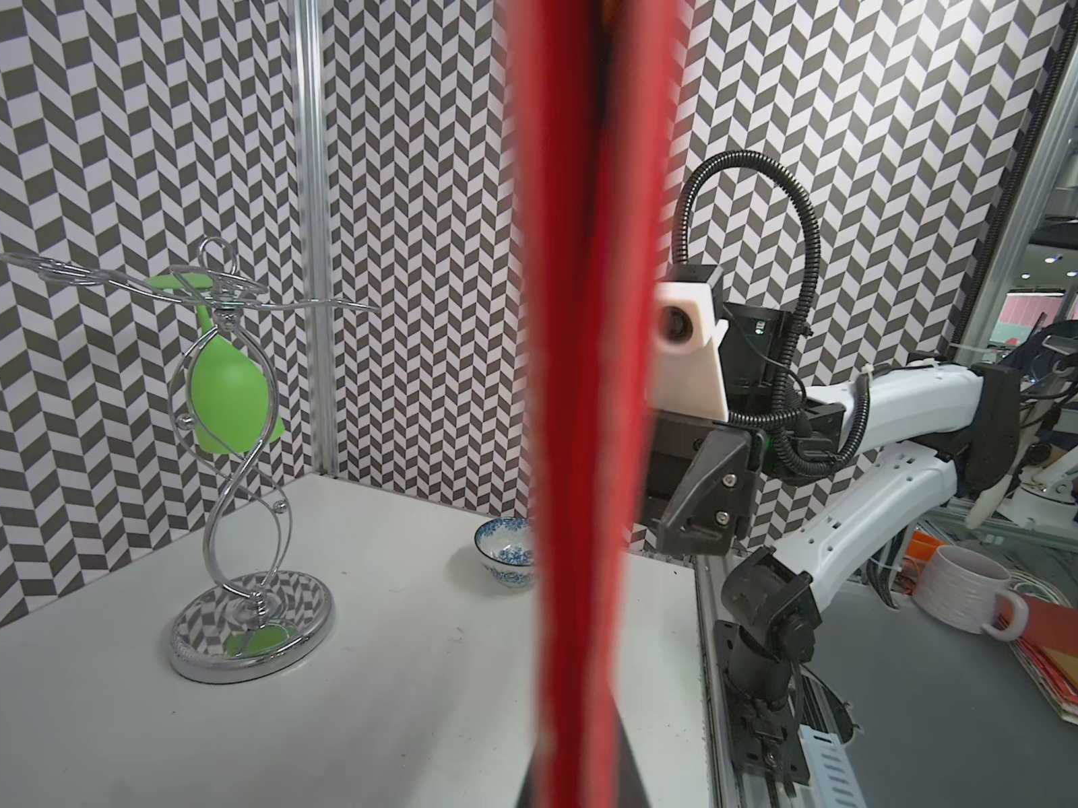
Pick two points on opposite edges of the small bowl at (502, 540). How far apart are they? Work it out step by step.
Real size: about 9.8 cm
Opposite edges: (504, 517), (505, 585)
Size in the image = sqrt((505 - 504)^2 + (585 - 517)^2) = 68 px
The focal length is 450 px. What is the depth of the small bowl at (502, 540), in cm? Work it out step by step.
Distance = focal length * real size / size in the image = 450 * 9.8 / 68 = 64.9 cm
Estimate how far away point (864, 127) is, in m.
0.60
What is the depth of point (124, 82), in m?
0.49
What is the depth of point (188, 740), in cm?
37.9
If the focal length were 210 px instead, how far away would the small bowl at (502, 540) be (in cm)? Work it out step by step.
Distance = focal length * real size / size in the image = 210 * 9.8 / 68 = 30.3 cm
